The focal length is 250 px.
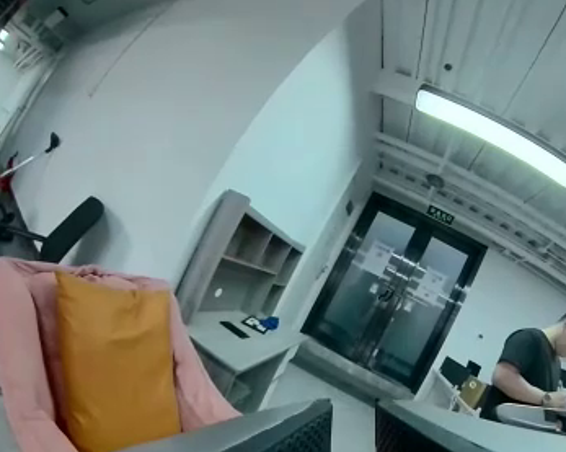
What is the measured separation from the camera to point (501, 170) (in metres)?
1.77

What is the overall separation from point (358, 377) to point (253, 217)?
9.008 ft

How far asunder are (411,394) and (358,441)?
1.35m

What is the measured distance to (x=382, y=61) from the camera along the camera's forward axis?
69.48 inches

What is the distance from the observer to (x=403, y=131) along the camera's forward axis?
2.33 meters

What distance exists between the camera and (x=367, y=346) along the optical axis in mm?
2860

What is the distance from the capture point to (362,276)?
3.19 m

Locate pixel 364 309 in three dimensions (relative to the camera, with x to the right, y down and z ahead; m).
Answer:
(1.063, 1.104, 3.040)

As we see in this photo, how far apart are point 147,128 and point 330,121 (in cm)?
108.0

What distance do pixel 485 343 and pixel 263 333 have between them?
287.8cm

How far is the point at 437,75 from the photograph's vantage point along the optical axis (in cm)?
152.4

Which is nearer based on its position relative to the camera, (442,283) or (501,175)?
(501,175)

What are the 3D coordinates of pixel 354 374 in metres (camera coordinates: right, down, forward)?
(0.863, 1.929, 2.742)

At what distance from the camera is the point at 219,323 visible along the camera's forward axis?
3.929ft

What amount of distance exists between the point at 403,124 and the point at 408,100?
603 mm

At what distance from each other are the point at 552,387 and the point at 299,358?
111.17 inches

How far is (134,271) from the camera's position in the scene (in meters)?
1.09

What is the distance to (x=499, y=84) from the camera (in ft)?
3.93

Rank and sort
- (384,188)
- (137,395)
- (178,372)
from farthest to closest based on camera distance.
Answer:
(384,188) → (178,372) → (137,395)

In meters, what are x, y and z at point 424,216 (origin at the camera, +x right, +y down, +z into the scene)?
(1.969, -0.207, 3.140)

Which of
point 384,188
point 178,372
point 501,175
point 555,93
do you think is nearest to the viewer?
point 178,372

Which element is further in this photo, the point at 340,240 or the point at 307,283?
the point at 340,240

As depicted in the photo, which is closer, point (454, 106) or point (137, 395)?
point (137, 395)
